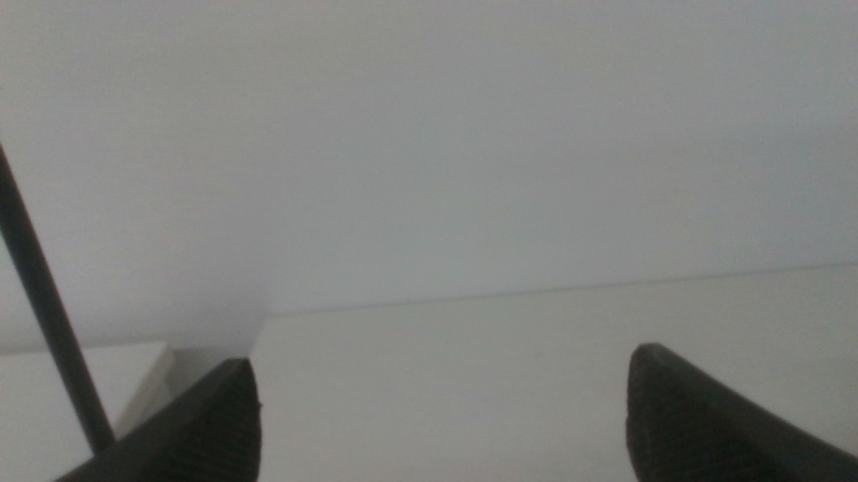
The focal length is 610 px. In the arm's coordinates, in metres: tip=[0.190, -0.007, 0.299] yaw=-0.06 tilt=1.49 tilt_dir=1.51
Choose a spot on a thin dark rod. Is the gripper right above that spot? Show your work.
Thin dark rod: pixel (50, 308)
Going straight down, the gripper lands: below the picture
Offset right in the picture ≈ -0.294 m
Offset up in the picture ≈ 0.291 m
Picture right, in the arm's axes = (cos(yaw), sin(yaw)) = (cos(-0.06), sin(-0.06)) = (0.998, -0.060)
Picture up, in the arm's axes = (-sin(yaw), cos(yaw)) = (0.060, 0.998)
Move = offset right · picture right + offset up · picture up = -0.294 · (0.998, -0.060) + 0.291 · (0.060, 0.998) = (-0.276, 0.308) m
New position = tip + move = (0.190, -0.007) + (-0.276, 0.308) = (-0.086, 0.301) m
Distance to move = √((-0.276)² + 0.308²) = 0.414 m
Lined up (within 0.02 m)? 0.414 ≥ 0.02, so no
